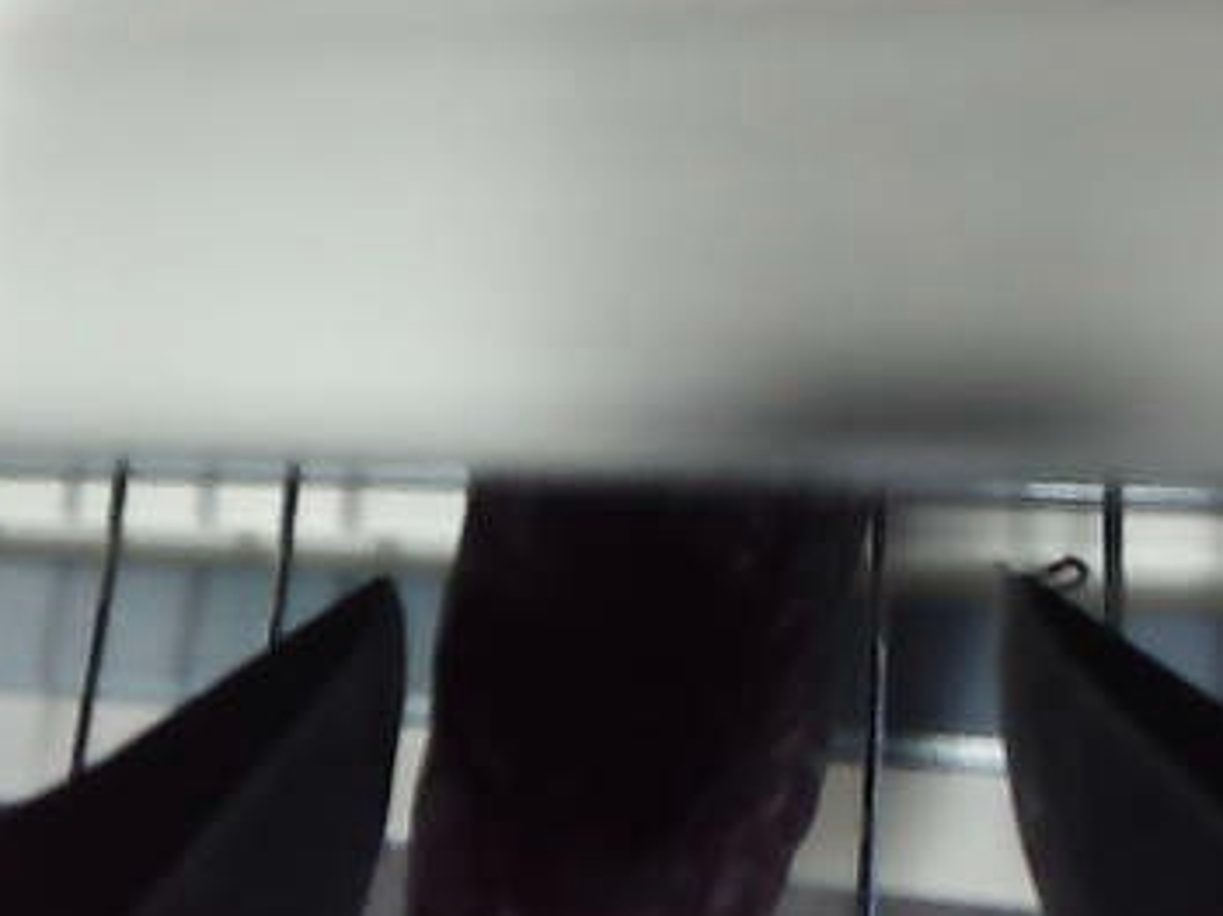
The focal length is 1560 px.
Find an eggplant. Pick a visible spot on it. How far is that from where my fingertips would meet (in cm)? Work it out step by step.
Where the fingertips would meet: pixel (727, 692), depth ~ 12.3 cm
Eggplant: pixel (621, 809), depth ~ 12.6 cm
Forward = object depth - fingertip depth = 12.6 - 12.3 = 0.3 cm
Right of the fingertips ~ -0.8 cm
Down from the fingertips ~ 1.0 cm
Distance = sqrt(forward**2 + right**2 + down**2) = sqrt(0.3**2 + (-0.8)**2 + 1.0**2) = 1.3 cm
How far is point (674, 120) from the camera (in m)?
0.090
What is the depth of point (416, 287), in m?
0.097
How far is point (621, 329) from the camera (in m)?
0.096
